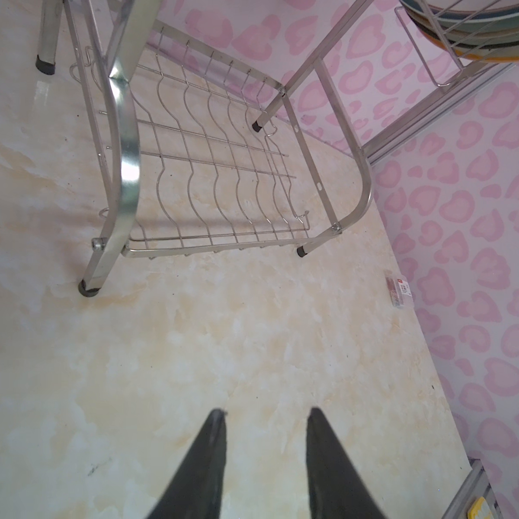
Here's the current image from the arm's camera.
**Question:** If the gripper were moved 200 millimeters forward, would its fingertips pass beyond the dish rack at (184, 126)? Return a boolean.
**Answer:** false

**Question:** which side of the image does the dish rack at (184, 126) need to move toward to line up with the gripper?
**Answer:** right

